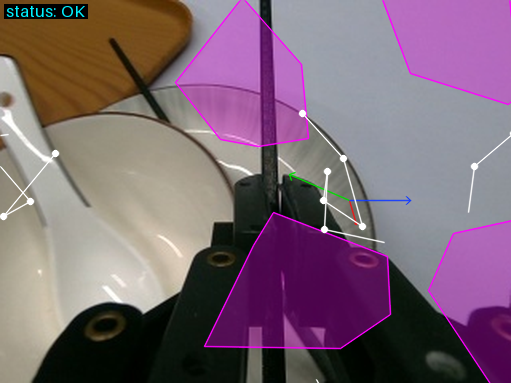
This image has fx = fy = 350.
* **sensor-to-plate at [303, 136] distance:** 7.2 in
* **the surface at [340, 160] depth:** 6.7 in
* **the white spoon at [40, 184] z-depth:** 5.2 in
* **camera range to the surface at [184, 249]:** 6.4 in
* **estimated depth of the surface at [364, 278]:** 2.6 in
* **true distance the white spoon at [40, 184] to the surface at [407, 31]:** 10.3 in
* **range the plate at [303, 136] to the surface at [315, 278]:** 4.6 in
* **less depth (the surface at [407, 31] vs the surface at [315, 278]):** the surface at [315, 278]
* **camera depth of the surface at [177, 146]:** 5.2 in
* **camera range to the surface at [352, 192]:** 6.5 in
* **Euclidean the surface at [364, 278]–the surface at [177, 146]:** 3.6 in
